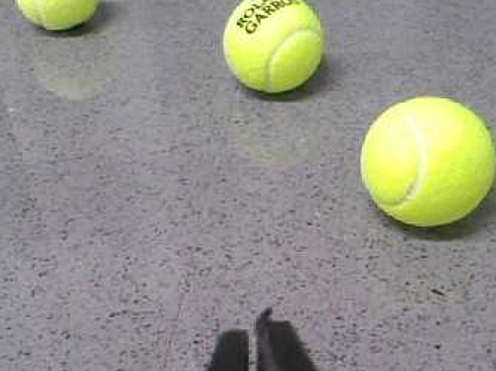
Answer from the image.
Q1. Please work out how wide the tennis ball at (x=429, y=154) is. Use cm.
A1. 6.5

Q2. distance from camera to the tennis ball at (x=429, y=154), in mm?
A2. 350

